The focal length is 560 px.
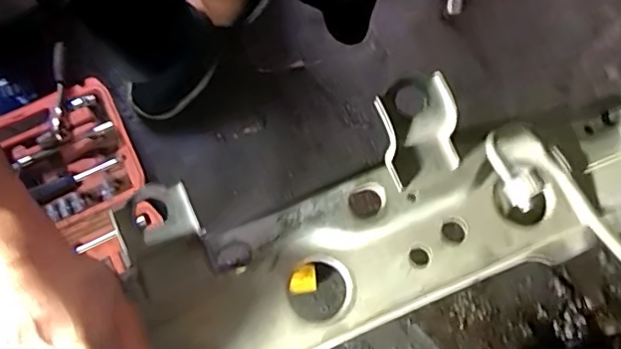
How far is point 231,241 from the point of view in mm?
372

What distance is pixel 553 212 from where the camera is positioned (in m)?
0.426

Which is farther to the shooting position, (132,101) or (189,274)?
(132,101)

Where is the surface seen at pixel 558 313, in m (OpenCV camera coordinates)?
(0.300, 0.171, 0.724)

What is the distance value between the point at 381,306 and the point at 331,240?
58 mm

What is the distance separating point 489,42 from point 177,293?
2.139 ft

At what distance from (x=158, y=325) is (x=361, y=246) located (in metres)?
0.148

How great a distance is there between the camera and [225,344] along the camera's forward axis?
1.181 feet

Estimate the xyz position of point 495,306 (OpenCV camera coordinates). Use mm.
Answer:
(222, 162, 713)

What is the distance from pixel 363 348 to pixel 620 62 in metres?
0.536

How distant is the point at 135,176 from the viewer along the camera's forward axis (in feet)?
2.283

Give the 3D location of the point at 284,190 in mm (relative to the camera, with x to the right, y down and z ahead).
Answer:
(-37, 21, 745)

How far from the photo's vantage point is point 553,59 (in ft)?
2.733

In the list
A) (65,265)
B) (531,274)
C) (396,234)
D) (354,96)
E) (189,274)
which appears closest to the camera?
(65,265)

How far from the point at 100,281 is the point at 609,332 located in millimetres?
639

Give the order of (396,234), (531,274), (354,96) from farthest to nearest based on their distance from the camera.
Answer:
(354,96) → (531,274) → (396,234)

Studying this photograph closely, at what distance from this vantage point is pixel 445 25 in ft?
2.782

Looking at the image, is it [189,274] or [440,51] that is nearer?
[189,274]

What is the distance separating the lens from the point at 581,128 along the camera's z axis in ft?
1.375

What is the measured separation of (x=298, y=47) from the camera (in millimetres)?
809

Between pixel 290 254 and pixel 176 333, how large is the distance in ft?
0.299

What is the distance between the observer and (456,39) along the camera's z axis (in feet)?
2.768
